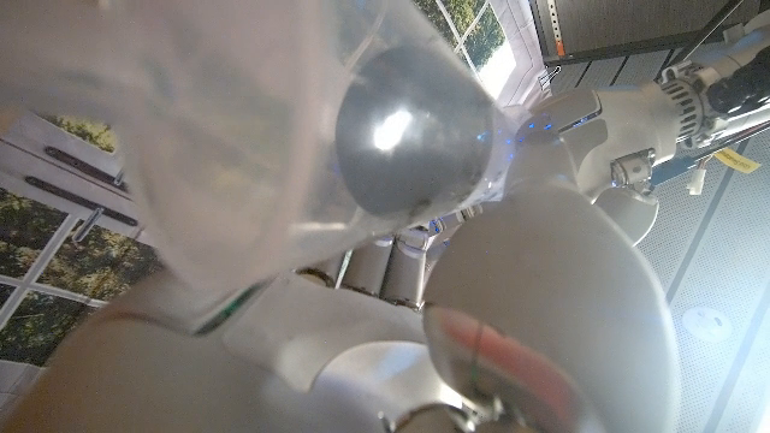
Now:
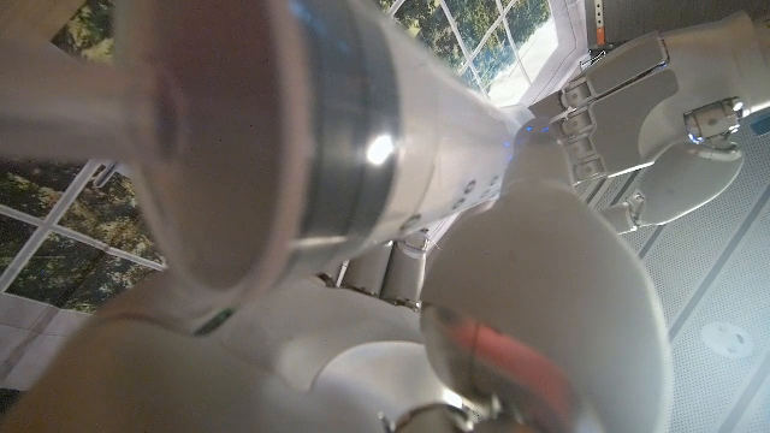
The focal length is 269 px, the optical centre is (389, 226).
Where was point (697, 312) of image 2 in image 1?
[676, 299]
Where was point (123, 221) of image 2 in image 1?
[104, 272]
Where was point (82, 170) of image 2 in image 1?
[60, 226]
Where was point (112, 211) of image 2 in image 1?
[92, 263]
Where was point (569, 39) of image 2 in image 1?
[526, 58]
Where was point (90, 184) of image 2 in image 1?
[69, 239]
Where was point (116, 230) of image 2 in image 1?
[97, 281]
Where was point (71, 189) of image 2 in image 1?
[50, 246]
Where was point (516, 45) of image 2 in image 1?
[477, 67]
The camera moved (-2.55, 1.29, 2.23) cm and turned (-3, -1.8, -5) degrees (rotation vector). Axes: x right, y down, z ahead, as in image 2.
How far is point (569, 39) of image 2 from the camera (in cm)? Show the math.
Same point in image 1: (526, 58)
Lens distortion: small, but non-square pixels can throw off triangulation
Depth ≈ 77.4 cm
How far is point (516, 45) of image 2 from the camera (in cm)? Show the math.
Same point in image 1: (477, 67)
Lens distortion: small, but non-square pixels can throw off triangulation
Depth ≈ 69.5 cm
